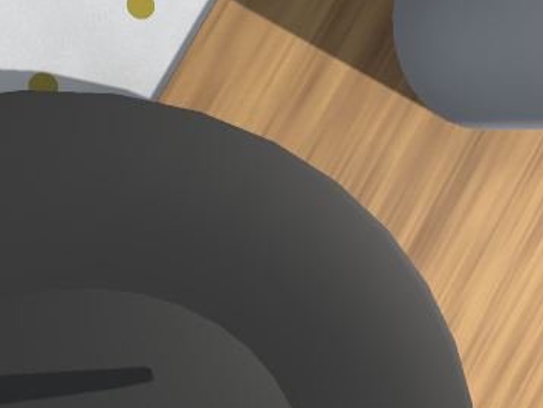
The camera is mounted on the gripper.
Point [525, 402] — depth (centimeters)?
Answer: Somewhere near 23.0cm.
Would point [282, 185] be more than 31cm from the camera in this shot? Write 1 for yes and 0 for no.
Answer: 0
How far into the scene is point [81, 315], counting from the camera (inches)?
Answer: That's 6.6in.
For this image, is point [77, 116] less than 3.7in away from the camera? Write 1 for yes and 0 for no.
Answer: 0
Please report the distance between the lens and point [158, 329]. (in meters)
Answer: Looks like 0.176m.
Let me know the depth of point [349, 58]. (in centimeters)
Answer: The camera is 18.9cm from point [349, 58].
